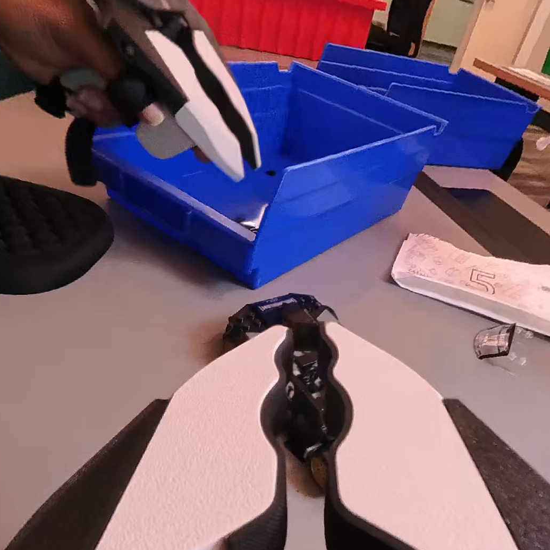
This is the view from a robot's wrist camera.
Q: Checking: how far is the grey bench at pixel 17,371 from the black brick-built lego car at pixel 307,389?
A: I'd say 16.6 centimetres.
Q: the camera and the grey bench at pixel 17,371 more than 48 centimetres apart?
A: No
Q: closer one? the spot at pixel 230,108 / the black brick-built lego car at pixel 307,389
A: It's the black brick-built lego car at pixel 307,389.
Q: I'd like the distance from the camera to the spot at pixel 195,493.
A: 6.9 centimetres or so.
